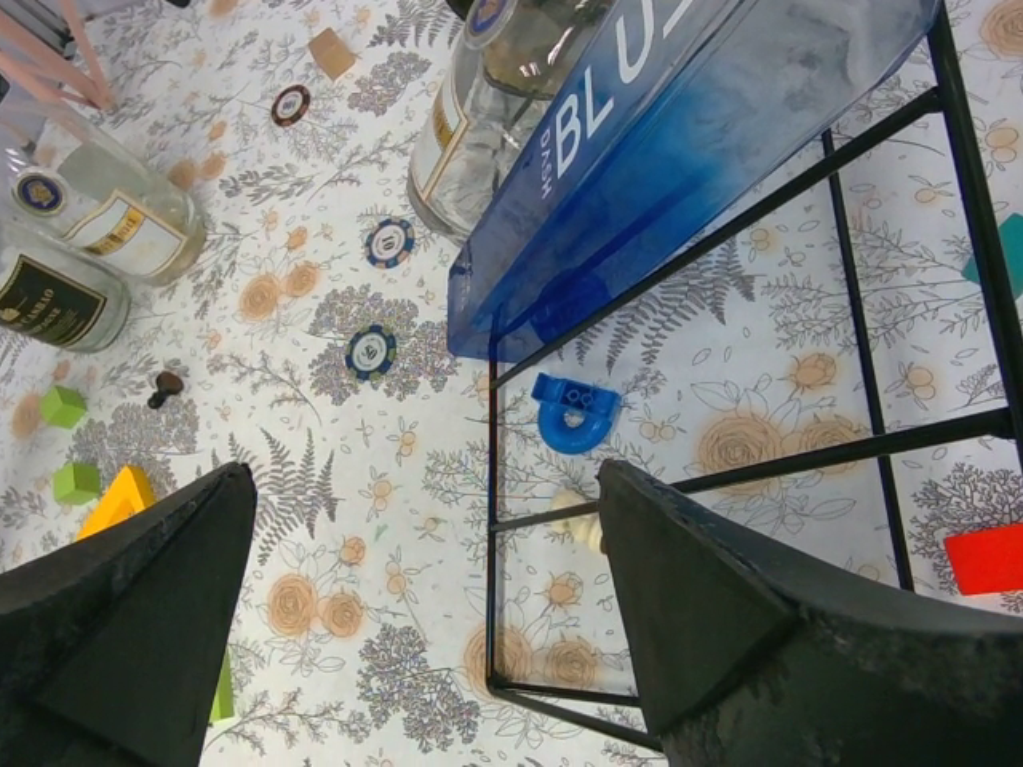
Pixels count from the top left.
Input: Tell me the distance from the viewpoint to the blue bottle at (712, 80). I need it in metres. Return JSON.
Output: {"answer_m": 0.193}
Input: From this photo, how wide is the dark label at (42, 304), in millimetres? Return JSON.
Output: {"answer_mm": 73}
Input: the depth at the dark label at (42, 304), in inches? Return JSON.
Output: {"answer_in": 21.5}
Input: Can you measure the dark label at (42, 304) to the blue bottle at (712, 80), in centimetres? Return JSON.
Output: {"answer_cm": 52.5}
